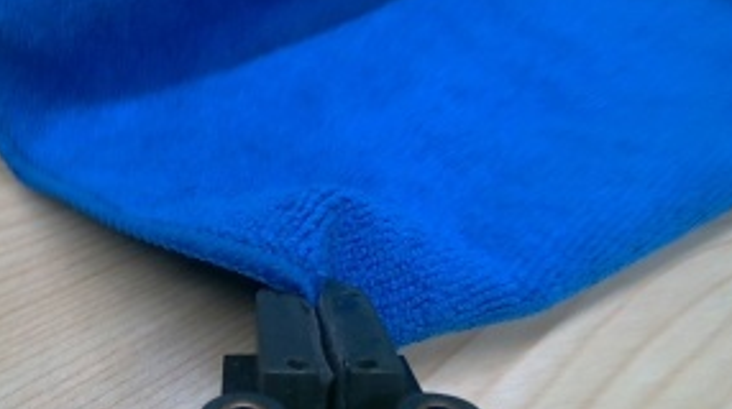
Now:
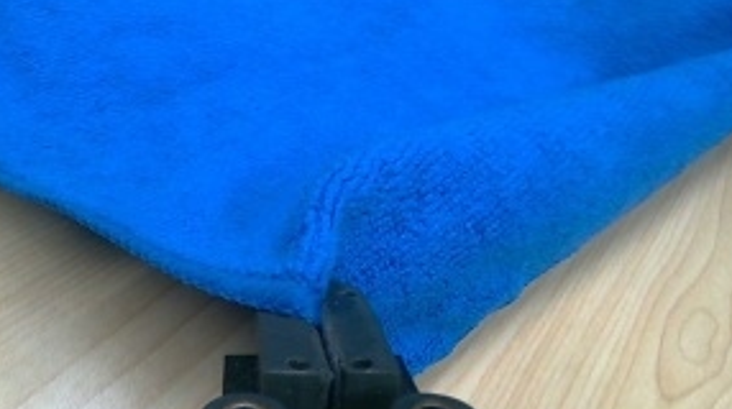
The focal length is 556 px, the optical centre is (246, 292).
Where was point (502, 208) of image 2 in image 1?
moved
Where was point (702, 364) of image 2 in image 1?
out of view
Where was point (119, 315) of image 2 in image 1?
out of view
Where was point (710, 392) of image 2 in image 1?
out of view
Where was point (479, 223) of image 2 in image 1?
moved
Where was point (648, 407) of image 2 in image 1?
out of view
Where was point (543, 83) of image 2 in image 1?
out of view
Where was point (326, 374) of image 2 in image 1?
on the gripper
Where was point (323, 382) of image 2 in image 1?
on the gripper
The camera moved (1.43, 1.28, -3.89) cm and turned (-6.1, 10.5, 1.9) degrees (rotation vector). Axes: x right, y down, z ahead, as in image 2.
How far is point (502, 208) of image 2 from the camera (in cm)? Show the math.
Same point in image 1: it moved, so can't triangulate
Depth by eye ≈ 13.7 cm
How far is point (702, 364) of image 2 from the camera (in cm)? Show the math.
Same point in image 1: out of view, so can't triangulate
Depth by eye ≈ 18.1 cm
